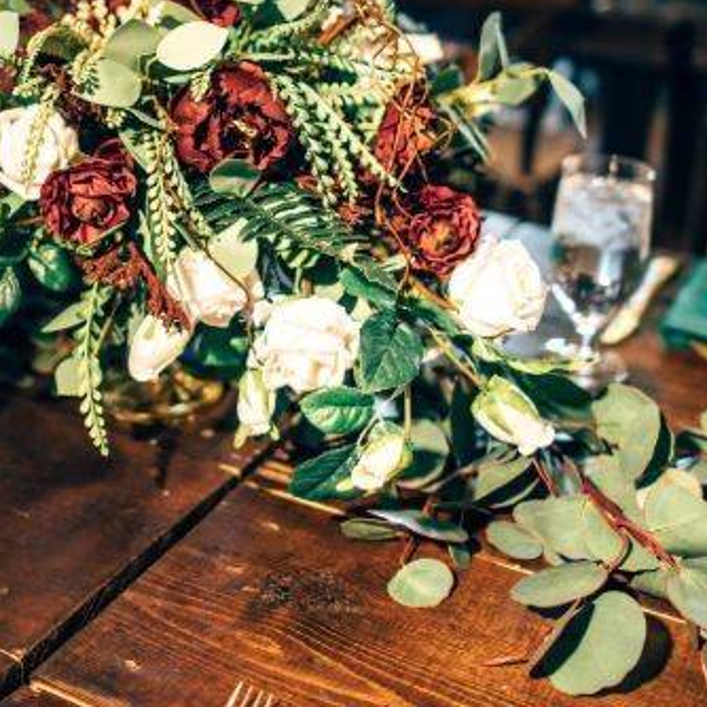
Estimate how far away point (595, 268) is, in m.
1.027
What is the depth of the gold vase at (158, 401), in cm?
94.9
